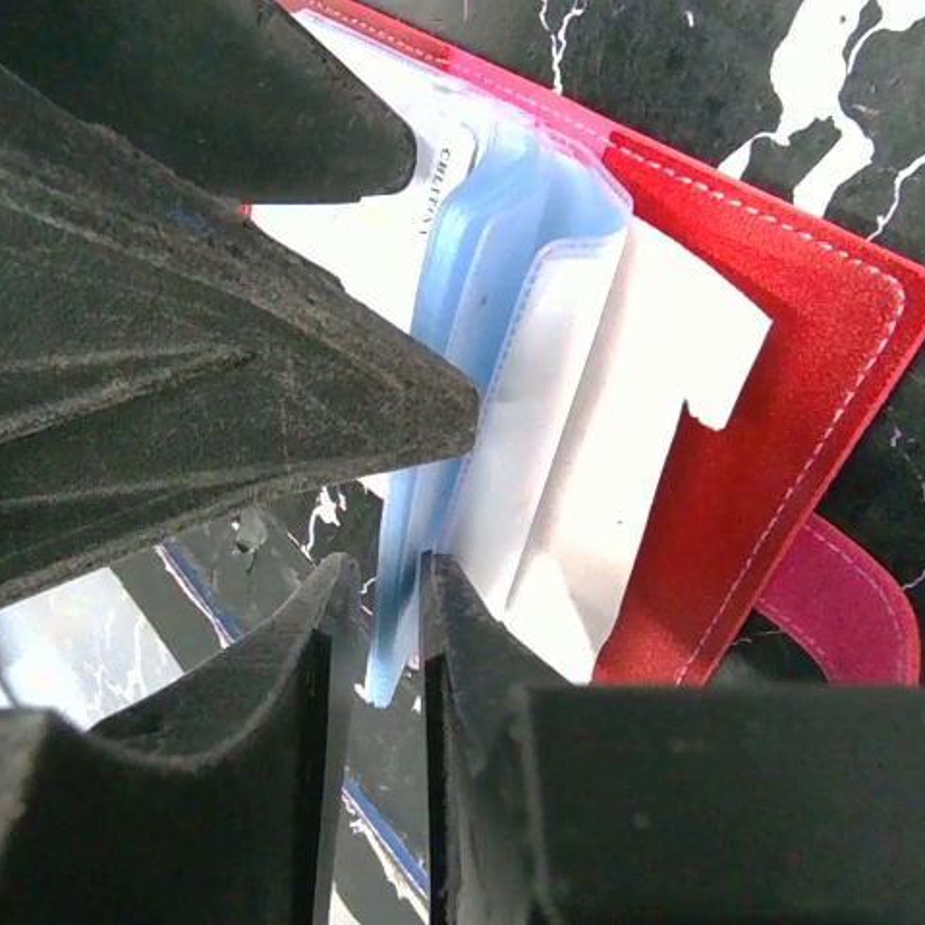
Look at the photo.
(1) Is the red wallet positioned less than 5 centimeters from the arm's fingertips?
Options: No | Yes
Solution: No
